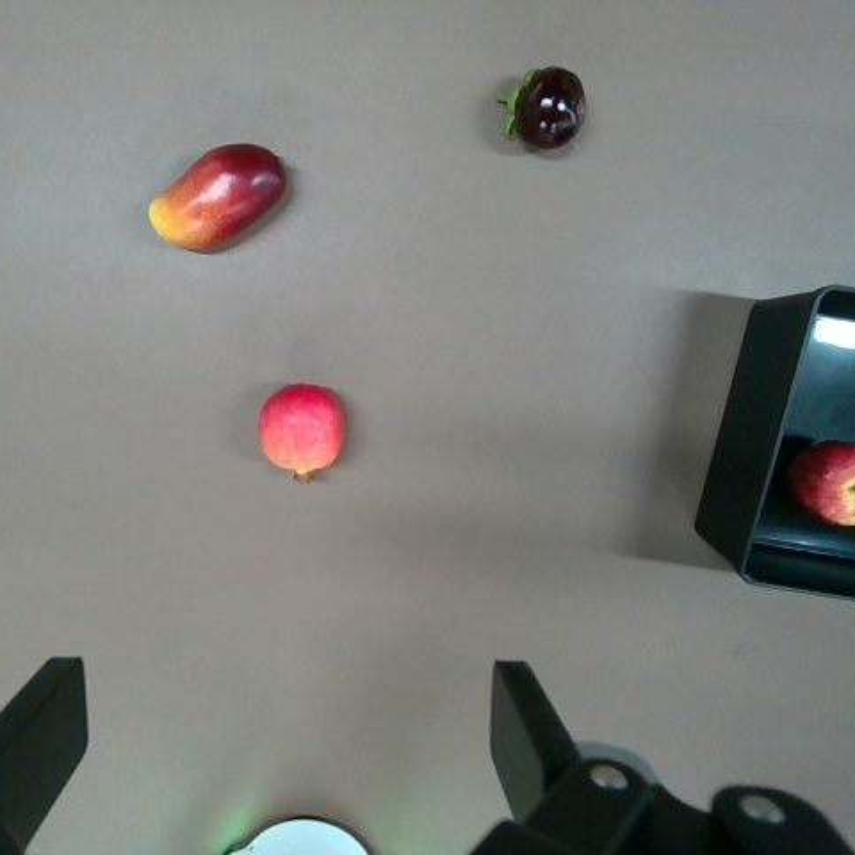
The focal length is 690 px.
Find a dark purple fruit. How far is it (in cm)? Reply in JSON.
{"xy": [545, 105], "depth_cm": 54.6}
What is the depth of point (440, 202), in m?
0.61
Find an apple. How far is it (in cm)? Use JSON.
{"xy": [843, 481], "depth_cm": 57.4}
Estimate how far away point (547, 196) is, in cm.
60.6
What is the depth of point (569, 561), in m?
0.67
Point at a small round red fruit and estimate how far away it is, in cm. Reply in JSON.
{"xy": [300, 417], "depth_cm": 58.7}
